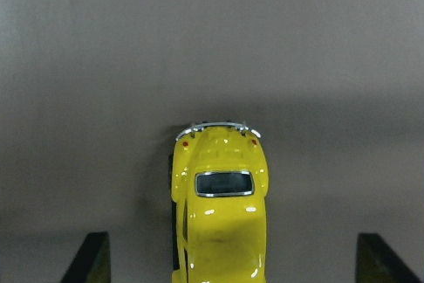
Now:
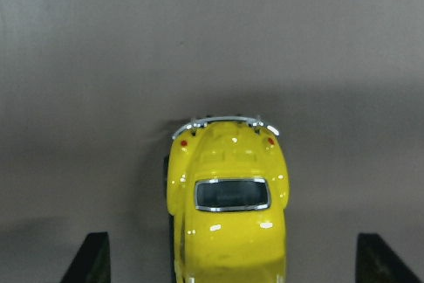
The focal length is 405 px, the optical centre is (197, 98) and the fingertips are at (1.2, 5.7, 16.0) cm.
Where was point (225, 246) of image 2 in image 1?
[218, 224]
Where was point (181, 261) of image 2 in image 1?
[184, 237]
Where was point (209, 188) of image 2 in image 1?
[206, 178]
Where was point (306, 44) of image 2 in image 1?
[282, 64]
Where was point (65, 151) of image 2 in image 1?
[86, 151]
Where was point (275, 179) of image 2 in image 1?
[257, 172]
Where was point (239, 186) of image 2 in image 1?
[229, 177]
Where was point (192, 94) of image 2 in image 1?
[191, 104]
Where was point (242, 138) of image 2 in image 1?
[232, 139]
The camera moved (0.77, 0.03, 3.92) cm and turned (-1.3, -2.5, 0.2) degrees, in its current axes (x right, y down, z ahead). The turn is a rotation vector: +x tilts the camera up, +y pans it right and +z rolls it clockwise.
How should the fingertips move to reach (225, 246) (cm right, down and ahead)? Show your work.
Same point in image 1: (218, 224)
Lens distortion: small
Corrected for the turn = (218, 224) rotated by (1.3, 2.5, -0.2) degrees = (236, 214)
Disparity in y = 214 - 246 = -32 px
Pixels from centre = 214 - 98 = 116 px
Depth = (focal length * move down - pixels from centre * move ahead) / disparity = (405 * 0.03 - 116 * 3.92) / (-32) = (12.15 - 454.72) / (-32) = -442.57 / (-32) = 13.8 cm
Right of the camera = (x - centre x) * depth / focal length = (225 - 197) * 13.8 / 405 = 1.0 cm
Down from the camera = (y - centre y) * depth / focal length = (246 - 98) * 13.8 / 405 = 5.0 cm
From the fingertips = (right, down, depth) - fingertips = (1.0, 5.0, 13.8) - (1.2, 5.7, 16.0) = (-0.2, -0.7, -2.2) cm
Between the fingers? yes
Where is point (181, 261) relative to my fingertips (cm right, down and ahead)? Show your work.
Same point in image 1: (184, 237)
Lens distortion: small
Corrected for the turn = (184, 237) rotated by (1.3, 2.5, -0.2) degrees = (202, 227)
Disparity in y = 227 - 261 = -34 px
Pixels from centre = 227 - 98 = 129 px
Depth = (focal length * move down - pixels from centre * move ahead) / disparity = (405 * 0.03 - 129 * 3.92) / (-34) = (12.15 - 505.68) / (-34) = -493.53 / (-34) = 14.5 cm
Right of the camera = (x - centre x) * depth / focal length = (181 - 197) * 14.5 / 405 = -0.6 cm
Down from the camera = (y - centre y) * depth / focal length = (261 - 98) * 14.5 / 405 = 5.8 cm
From the fingertips = (right, down, depth) - fingertips = (-0.6, 5.8, 14.5) - (1.2, 5.7, 16.0) = (-1.8, 0.1, -1.5) cm
Between the fingers? yes
